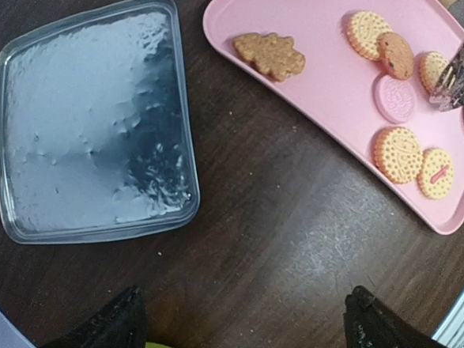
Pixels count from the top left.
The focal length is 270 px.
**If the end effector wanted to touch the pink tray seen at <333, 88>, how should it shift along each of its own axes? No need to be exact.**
right 3 in, up 2 in and forward 6 in

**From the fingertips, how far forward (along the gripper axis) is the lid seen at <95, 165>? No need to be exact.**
4 in

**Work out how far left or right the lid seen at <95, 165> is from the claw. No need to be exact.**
left 5 in

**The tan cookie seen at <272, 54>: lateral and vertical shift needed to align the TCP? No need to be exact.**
right 1 in and up 3 in

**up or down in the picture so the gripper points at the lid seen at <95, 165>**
up

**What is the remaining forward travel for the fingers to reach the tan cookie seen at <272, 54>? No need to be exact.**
5 in

